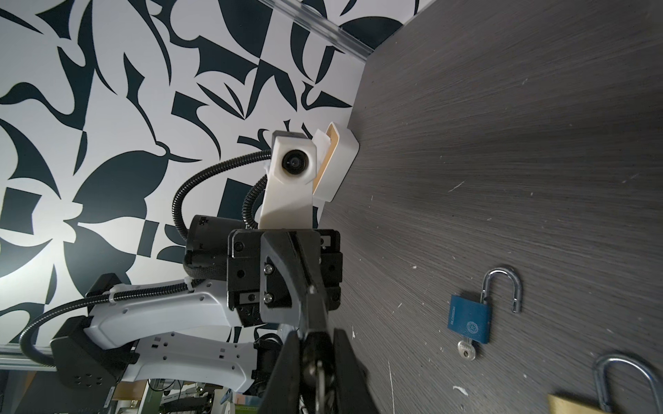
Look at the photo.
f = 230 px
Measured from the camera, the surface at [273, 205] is 0.202 m away.
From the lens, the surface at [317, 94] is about 0.724 m away.
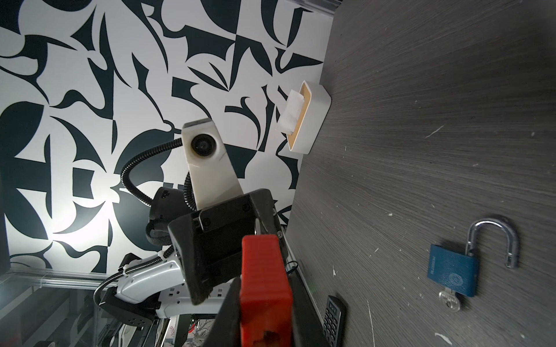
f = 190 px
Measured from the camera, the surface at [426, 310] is 0.219 m away.
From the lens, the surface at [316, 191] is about 0.532 m away.
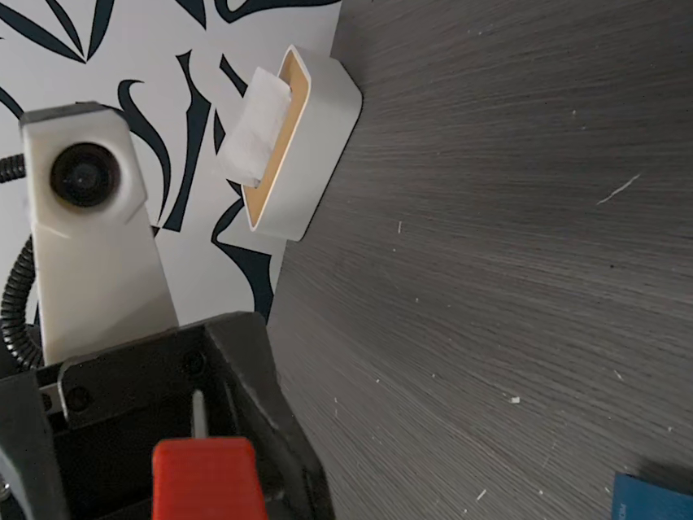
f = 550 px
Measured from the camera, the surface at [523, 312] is 0.349 m away.
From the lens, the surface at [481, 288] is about 0.382 m away.
